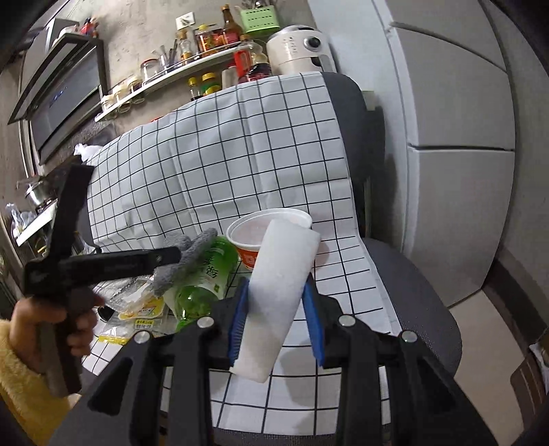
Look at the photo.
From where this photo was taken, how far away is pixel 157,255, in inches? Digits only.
6.9
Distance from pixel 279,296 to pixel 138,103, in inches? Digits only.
40.2
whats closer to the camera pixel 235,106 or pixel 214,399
pixel 214,399
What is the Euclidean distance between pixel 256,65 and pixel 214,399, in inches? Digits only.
29.8
